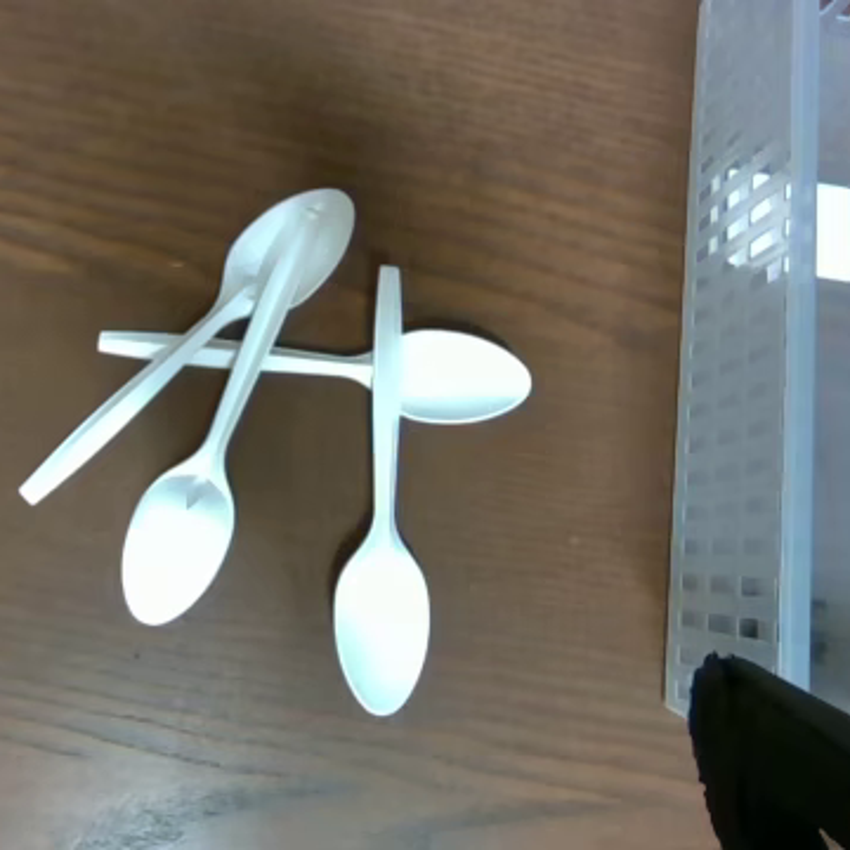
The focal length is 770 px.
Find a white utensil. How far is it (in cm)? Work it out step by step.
Location: (263, 239)
Endpoints: (38, 502), (343, 197)
Apparent size = sqrt((343 - 38)^2 + (502 - 197)^2) = 431 px
Physical size ≈ 16.7 cm
Distance = focal length * physical size / apparent size = 770 * 16.7 / 431 = 29.8 cm
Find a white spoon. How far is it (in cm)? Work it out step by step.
Location: (378, 591)
Endpoints: (381, 270), (381, 714)
Apparent size = 714 - 270 = 444 px
Physical size ≈ 16.9 cm
Distance = focal length * physical size / apparent size = 770 * 16.9 / 444 = 29.3 cm
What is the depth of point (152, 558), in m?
0.281
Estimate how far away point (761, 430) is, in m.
0.257
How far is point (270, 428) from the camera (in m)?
0.302
